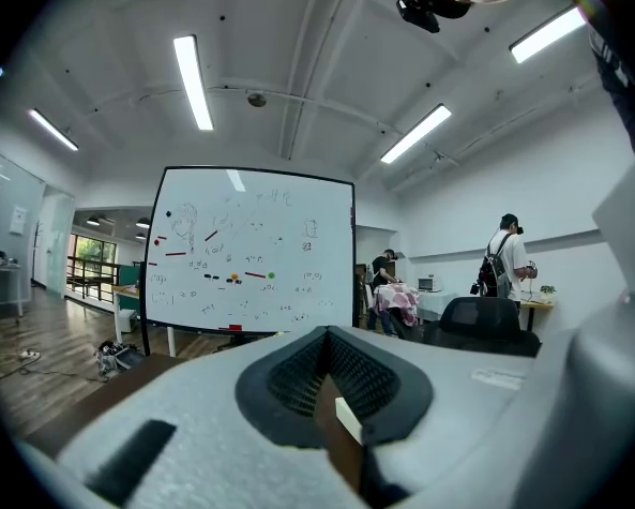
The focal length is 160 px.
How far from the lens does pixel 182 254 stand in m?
0.714

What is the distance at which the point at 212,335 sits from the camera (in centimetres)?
236.0

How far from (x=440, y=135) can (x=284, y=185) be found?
288.3 centimetres

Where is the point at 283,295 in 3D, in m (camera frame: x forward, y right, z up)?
(0.820, -0.178, -0.213)

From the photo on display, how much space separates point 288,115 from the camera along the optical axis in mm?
2033

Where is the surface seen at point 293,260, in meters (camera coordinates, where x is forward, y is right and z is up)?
(0.851, -0.125, -0.034)

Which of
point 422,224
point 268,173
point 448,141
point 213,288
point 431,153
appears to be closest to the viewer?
point 213,288

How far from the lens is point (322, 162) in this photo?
326.9cm

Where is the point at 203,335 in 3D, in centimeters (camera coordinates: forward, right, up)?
(231.9, -196.8, -142.2)

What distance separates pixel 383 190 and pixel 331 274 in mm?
3613

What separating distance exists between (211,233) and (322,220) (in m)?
0.614

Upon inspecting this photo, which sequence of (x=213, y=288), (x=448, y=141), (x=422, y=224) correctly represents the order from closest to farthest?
1. (x=213, y=288)
2. (x=448, y=141)
3. (x=422, y=224)

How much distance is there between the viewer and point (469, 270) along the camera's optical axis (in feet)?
7.394

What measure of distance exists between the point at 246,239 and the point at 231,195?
0.877ft

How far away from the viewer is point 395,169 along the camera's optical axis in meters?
3.185

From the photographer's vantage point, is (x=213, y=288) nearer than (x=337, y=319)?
Yes

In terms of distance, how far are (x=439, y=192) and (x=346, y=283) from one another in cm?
328.6

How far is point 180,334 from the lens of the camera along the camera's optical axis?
7.105 feet

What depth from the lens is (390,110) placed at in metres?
1.829

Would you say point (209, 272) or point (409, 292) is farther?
point (409, 292)

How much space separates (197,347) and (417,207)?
16.339 feet

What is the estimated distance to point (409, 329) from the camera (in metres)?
0.833
